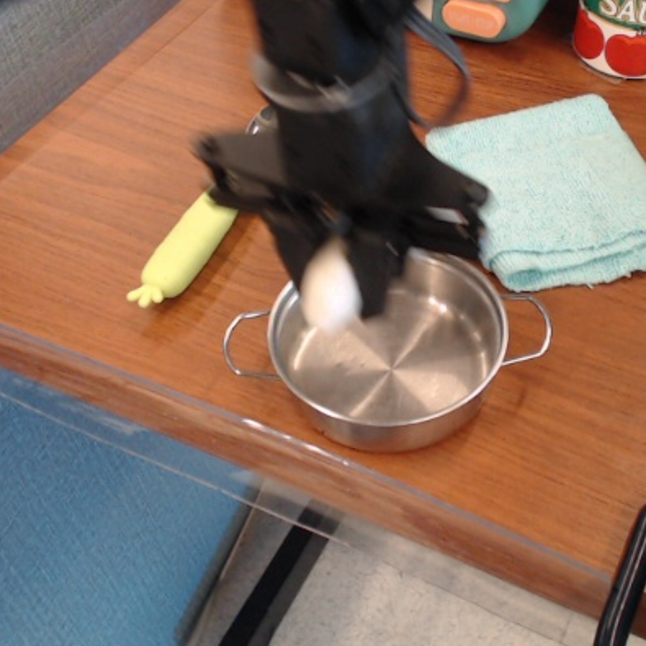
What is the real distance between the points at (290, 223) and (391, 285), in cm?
4.1
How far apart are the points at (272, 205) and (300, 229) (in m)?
0.013
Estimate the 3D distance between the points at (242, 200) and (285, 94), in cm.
7.5
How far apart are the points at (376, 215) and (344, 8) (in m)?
0.083
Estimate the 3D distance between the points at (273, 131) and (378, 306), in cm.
7.2
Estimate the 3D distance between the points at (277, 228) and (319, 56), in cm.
8.1
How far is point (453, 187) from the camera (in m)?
0.320
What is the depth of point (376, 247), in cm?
32.8
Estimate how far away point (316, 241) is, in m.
0.347
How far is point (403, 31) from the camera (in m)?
0.284
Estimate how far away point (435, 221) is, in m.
0.335
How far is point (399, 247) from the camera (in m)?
0.337
